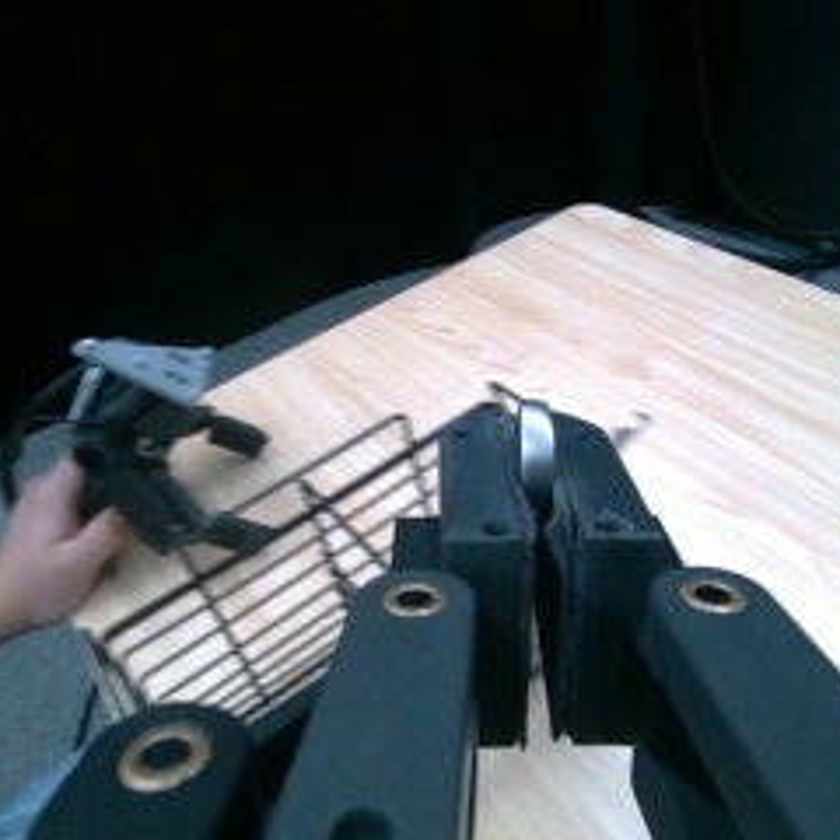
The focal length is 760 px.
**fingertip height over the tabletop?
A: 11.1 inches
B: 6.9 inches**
A

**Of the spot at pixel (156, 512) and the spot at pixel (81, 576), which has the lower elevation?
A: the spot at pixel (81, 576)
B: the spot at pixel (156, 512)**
A

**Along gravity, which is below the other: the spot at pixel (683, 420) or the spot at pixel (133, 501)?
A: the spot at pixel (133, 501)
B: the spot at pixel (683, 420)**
B

